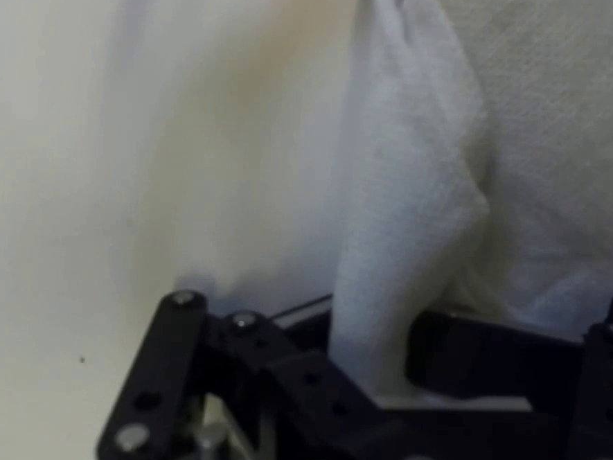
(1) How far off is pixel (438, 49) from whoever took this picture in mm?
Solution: Roughly 127 mm from the viewpoint.
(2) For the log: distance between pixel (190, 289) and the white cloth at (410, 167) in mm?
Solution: I'd say 66 mm.
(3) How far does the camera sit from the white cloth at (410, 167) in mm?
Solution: Maybe 128 mm.
